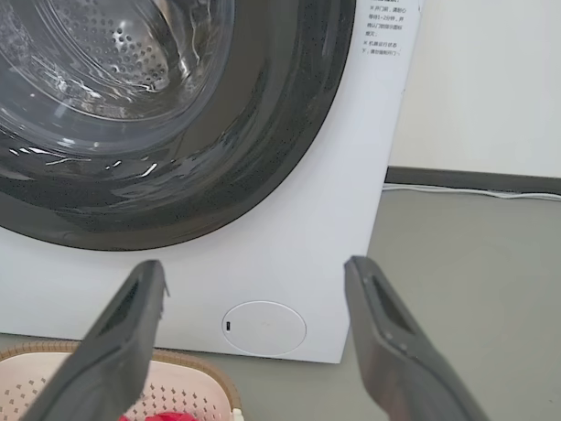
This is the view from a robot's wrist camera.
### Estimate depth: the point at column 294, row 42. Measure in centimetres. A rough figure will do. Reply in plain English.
Its depth is about 38 centimeters.

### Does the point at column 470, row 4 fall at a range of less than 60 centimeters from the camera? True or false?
false

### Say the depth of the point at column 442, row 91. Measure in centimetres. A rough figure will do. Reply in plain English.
The point at column 442, row 91 sits about 100 centimeters away.

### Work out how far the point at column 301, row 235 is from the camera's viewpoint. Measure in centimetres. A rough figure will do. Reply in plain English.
51 centimeters or so.

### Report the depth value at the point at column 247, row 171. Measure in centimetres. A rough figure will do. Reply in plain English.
Looks like 44 centimeters.

